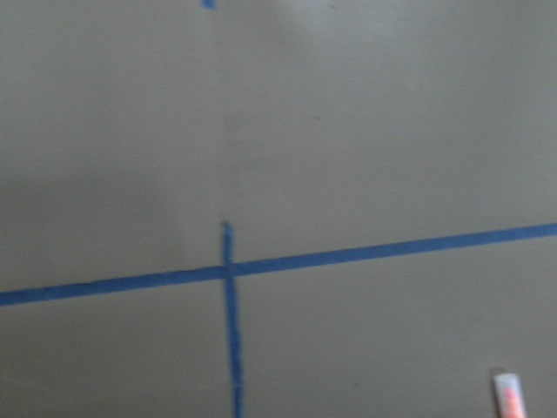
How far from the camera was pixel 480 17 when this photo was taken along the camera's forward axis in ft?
1.03

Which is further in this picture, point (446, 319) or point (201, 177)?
point (446, 319)

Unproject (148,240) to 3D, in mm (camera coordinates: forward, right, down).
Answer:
(279, -90, 20)

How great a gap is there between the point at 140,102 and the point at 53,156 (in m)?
0.07

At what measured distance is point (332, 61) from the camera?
29.7 centimetres

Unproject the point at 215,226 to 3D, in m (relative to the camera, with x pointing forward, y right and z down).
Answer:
(0.285, -0.045, 0.011)

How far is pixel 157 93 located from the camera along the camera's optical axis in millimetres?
281

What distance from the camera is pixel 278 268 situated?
290mm

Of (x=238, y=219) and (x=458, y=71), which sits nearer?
(x=238, y=219)

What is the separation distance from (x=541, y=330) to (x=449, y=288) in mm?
84

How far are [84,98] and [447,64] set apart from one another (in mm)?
265

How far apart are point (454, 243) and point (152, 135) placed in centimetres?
23.5

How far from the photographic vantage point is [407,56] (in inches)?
12.00

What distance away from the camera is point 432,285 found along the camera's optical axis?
0.999 ft

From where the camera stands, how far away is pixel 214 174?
0.28 meters

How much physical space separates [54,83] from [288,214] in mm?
182

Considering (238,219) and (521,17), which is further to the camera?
(521,17)

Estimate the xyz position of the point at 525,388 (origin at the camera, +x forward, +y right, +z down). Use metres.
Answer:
(0.311, 0.191, 0.137)

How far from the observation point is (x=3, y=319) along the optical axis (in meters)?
0.27

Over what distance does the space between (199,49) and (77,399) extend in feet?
0.83

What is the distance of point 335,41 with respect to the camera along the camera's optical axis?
0.977ft
